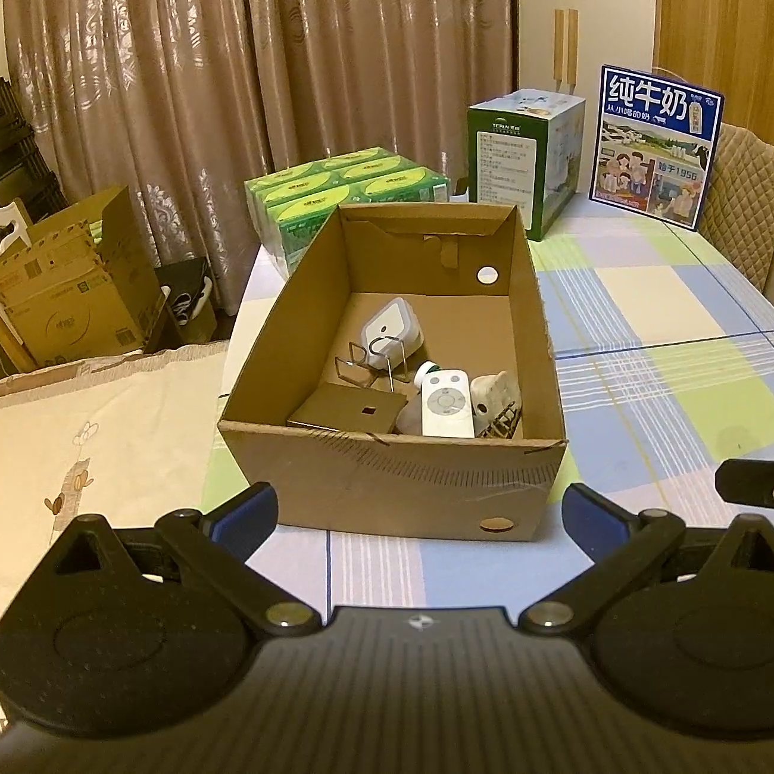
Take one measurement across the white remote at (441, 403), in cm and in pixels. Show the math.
Actual size ≈ 4.0 cm
Edges: (422, 404), (470, 403)
Apparent size = √((470 - 422)² + (404 - 403)²) = 48 px
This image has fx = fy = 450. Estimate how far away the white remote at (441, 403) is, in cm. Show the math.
Depth = focal length × actual size / apparent size = 450 × 4.0 / 48 = 37.5 cm
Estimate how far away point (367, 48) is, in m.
1.185
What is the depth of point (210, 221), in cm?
150.4
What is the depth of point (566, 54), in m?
0.904
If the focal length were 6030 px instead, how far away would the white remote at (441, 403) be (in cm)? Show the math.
Depth = focal length × actual size / apparent size = 6030 × 4.0 / 48 = 502.5 cm
